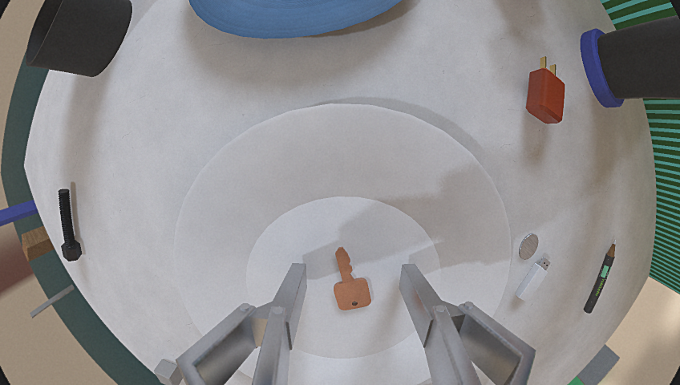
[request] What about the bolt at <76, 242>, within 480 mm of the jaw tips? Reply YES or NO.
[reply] YES.
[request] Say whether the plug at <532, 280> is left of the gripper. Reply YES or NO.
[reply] NO.
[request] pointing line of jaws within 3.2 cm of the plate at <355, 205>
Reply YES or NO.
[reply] NO.
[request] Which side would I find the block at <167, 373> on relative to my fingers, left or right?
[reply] I'm going with left.
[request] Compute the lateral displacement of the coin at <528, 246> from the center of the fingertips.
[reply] Just about 15.2 cm to the right.
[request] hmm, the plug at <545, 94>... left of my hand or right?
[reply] Right, no doubt.
